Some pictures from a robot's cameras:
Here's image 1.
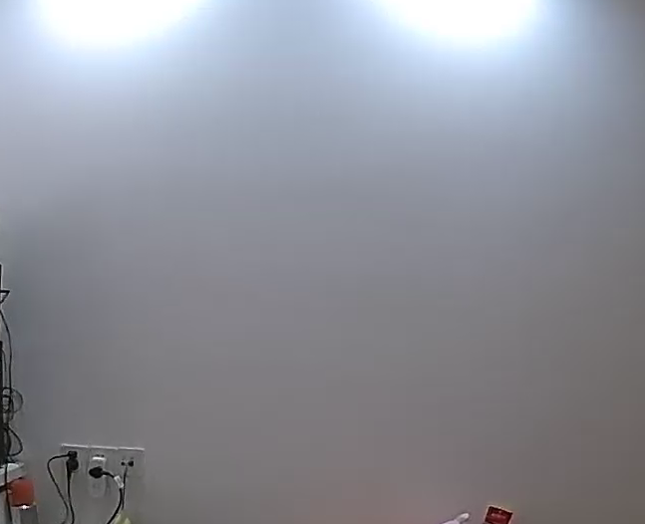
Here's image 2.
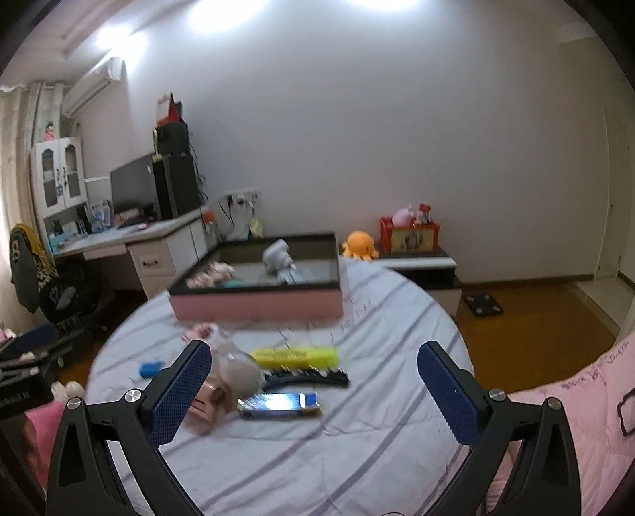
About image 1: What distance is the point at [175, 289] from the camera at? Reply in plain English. Looking through the camera, the point at [175, 289] is about 1.68 metres away.
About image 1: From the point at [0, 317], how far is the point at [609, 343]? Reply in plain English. In the real scene, the point at [0, 317] and the point at [609, 343] are separated by 1.79 metres, point to point.
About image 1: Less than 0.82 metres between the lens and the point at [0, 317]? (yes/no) No.
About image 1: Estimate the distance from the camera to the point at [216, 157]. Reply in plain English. The camera sees the point at [216, 157] at a depth of 1.75 metres.
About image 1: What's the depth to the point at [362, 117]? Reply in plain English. Measured from the camera, the point at [362, 117] is 1.79 metres away.
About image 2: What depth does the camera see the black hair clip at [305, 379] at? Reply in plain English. In camera coordinates, the black hair clip at [305, 379] has a depth of 0.24 metres.
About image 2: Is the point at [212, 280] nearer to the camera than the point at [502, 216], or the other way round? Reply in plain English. Looking at the point at [502, 216] and the point at [212, 280], the camera sits closer to the point at [212, 280].
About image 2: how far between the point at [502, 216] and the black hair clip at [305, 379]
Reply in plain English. A straight line from the point at [502, 216] to the black hair clip at [305, 379] would be 1.84 metres long.
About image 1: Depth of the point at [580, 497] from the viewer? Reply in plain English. From where the picture was taken, the point at [580, 497] is about 1.63 metres away.
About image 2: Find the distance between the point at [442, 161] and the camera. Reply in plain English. Looking through the camera, the point at [442, 161] is about 1.33 metres away.
